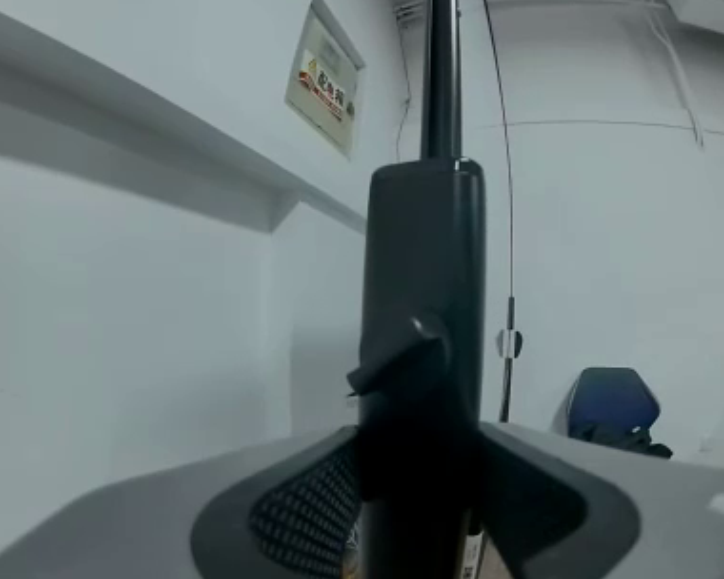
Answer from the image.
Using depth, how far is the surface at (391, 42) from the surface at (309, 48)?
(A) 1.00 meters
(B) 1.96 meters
(A)
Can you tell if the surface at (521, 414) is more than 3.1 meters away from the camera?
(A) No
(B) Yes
(A)
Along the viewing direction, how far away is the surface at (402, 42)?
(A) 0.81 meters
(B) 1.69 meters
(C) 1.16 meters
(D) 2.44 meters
(B)
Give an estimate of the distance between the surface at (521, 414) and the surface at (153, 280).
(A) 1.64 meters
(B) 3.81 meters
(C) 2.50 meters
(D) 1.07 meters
(A)
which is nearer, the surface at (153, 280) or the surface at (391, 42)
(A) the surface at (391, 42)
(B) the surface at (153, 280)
(B)
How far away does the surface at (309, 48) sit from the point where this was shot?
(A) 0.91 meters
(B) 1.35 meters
(A)
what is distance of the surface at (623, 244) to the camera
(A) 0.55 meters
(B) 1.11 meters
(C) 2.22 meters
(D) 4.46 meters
(B)
